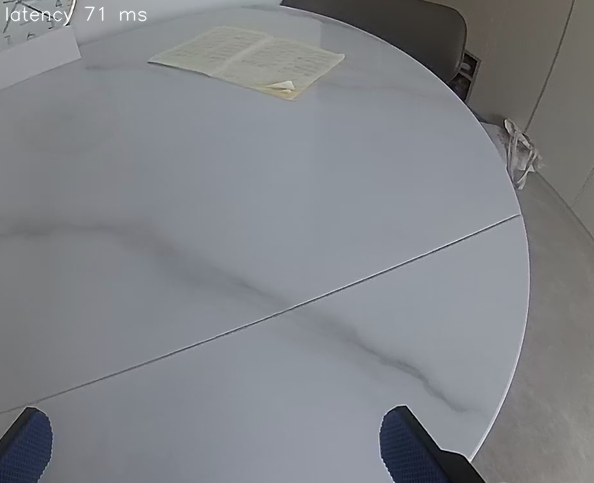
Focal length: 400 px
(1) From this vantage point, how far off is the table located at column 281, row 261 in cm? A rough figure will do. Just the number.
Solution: 40
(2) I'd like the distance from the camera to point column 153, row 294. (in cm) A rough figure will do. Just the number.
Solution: 36
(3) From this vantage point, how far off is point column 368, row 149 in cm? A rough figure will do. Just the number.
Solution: 52
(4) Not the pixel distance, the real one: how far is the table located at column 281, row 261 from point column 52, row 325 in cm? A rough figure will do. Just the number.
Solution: 24
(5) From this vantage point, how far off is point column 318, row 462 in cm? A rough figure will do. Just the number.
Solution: 28
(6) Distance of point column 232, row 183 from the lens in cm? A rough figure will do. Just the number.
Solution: 46
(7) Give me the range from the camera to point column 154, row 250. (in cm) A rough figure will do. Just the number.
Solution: 39
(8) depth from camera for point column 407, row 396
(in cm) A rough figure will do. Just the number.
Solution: 32
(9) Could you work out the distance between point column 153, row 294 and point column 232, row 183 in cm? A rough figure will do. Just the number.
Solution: 17
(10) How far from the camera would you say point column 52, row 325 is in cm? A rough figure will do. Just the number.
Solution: 33
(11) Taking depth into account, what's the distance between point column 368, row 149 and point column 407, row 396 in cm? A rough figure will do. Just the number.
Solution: 32
